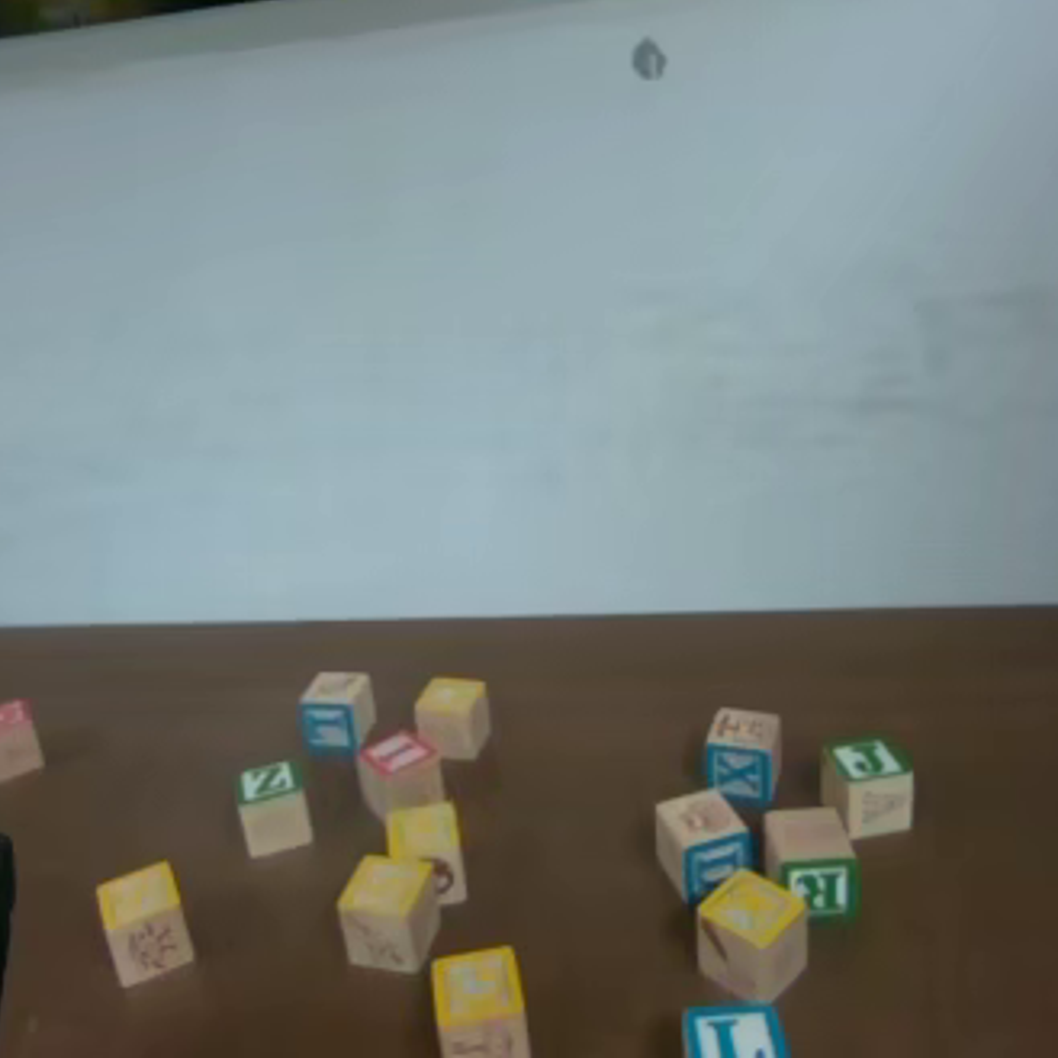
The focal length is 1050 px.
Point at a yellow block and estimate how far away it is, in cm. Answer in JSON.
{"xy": [477, 982], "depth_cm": 37.4}
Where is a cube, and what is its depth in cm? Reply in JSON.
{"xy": [390, 895], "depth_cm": 42.2}
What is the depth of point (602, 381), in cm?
63.7
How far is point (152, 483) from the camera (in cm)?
71.3
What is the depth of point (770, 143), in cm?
57.3
